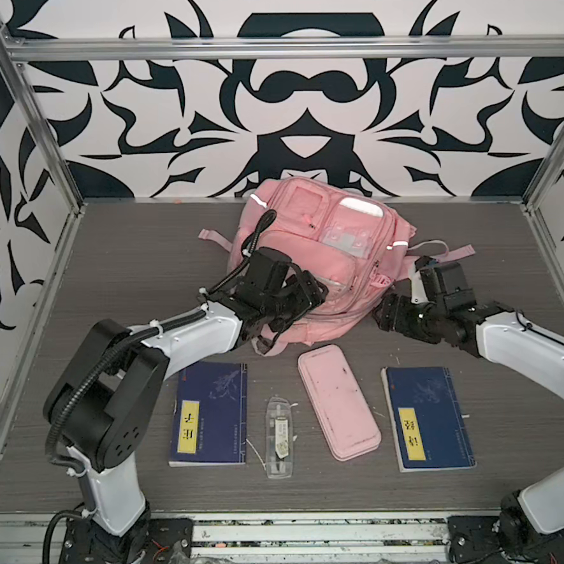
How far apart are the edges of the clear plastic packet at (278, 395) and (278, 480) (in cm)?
14.3
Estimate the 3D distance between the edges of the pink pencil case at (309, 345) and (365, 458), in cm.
22.4
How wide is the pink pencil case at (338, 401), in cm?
9.7
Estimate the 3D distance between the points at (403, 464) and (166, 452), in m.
0.403
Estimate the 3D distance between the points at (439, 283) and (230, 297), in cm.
32.2
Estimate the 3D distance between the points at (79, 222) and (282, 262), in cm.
72.4
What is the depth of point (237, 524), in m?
0.786
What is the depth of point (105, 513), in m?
0.601
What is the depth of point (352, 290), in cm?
101.2
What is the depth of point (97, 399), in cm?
49.1
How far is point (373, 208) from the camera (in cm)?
118.0
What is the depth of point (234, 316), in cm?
66.5
